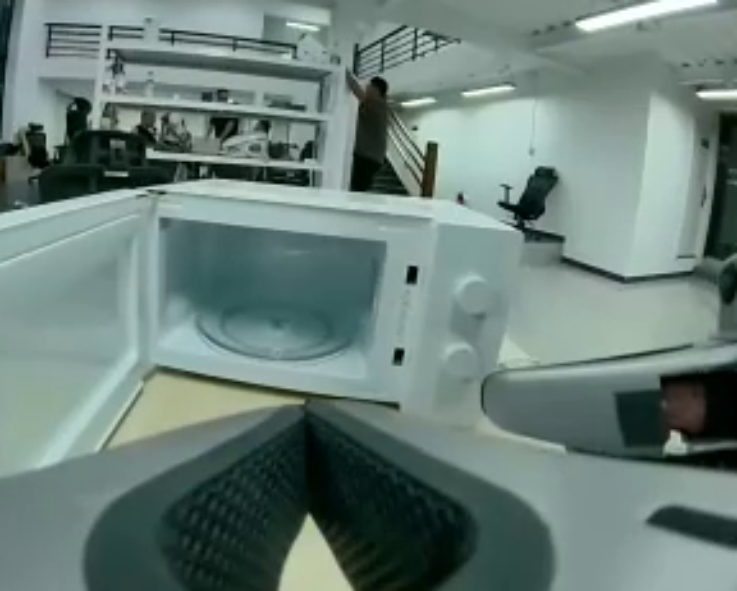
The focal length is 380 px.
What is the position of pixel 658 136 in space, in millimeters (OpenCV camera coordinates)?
(3765, -1802, 4180)

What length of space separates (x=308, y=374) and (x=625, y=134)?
551.8 cm

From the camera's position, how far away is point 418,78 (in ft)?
16.145

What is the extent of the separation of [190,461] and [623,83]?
19.236 feet

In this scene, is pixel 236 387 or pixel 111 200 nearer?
pixel 111 200

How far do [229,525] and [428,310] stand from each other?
0.383m

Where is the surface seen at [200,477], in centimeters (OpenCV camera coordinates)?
(-3.0, 3.5, 6.7)

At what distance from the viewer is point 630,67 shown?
397.7 centimetres

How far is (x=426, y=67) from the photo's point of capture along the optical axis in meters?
4.857

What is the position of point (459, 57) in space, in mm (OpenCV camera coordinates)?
(1390, -3273, 4800)

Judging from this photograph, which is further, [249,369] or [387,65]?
[387,65]

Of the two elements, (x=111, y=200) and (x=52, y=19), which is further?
(x=52, y=19)

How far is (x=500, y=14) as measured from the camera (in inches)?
136.66

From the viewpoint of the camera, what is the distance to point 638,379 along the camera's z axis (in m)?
0.126

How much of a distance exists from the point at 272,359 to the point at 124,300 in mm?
206

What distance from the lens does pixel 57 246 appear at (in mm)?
242

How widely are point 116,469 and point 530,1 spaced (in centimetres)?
453.9

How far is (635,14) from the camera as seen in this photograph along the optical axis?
92.61 inches

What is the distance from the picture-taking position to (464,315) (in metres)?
0.439

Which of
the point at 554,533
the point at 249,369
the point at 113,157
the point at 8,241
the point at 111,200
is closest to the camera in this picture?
the point at 554,533

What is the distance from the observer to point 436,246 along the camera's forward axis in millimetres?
423

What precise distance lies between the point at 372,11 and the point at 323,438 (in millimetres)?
4141

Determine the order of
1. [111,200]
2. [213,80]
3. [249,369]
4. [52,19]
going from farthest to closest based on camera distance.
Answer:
[52,19] > [213,80] > [249,369] > [111,200]
